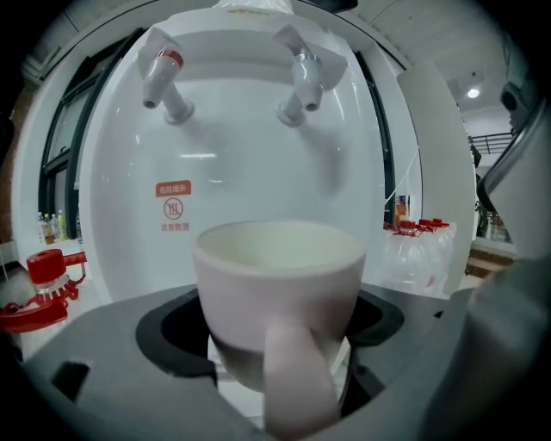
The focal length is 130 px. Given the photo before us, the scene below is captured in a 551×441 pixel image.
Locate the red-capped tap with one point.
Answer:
(164, 79)

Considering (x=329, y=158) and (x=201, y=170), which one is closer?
(x=201, y=170)

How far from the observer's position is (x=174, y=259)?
0.08 meters

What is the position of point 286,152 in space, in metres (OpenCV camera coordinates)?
(0.010, -0.062, 0.113)

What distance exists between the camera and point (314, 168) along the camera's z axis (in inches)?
4.65

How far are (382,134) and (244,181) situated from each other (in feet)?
4.71

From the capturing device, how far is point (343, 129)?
0.11 m

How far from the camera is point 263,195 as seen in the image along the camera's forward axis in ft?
0.37

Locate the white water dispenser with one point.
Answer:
[257,171]

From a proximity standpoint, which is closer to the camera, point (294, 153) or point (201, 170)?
point (201, 170)

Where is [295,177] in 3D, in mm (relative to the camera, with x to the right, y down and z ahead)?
(19, -39, 115)

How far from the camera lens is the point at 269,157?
0.363 ft

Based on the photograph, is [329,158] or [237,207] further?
[329,158]

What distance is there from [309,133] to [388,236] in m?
0.55

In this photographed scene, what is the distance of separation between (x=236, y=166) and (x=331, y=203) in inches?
3.82

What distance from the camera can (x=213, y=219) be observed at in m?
0.09

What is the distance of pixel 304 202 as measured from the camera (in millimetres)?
117

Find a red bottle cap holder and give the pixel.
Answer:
(43, 280)

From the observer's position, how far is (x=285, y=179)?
114 millimetres

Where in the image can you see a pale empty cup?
[279,283]

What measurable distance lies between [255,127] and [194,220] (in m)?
0.10
